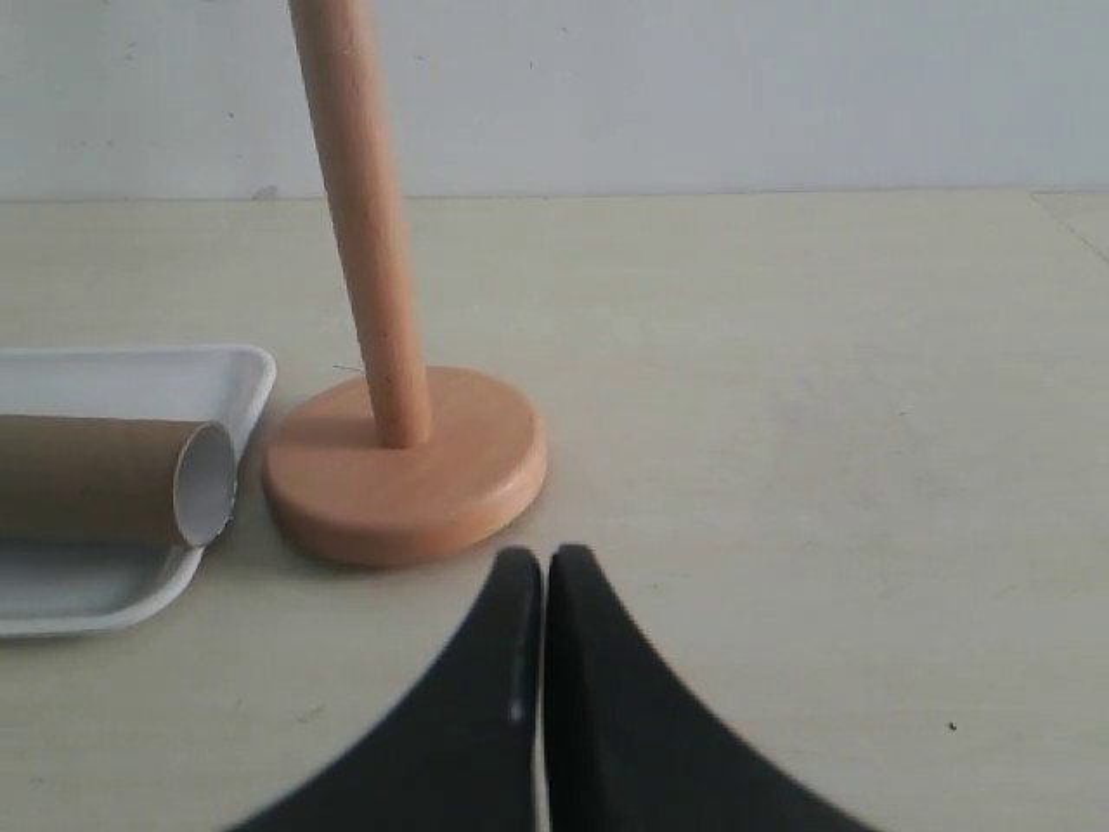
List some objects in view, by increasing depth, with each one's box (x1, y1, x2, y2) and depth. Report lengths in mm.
- brown cardboard tube: [0, 414, 237, 546], 326 mm
- white tray: [0, 345, 276, 638], 346 mm
- wooden paper towel holder: [263, 0, 546, 567], 379 mm

